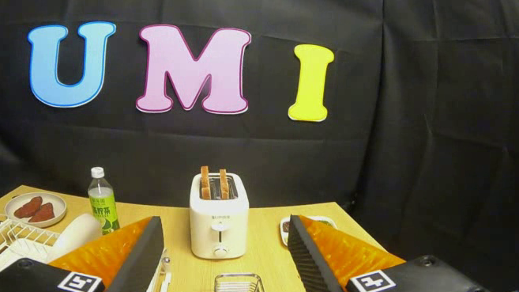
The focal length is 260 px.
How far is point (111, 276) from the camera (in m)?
0.075
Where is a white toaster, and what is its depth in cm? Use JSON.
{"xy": [219, 215], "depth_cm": 46.1}
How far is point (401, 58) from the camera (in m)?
0.885
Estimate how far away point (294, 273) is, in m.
0.441
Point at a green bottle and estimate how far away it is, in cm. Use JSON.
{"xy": [103, 201], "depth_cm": 49.7}
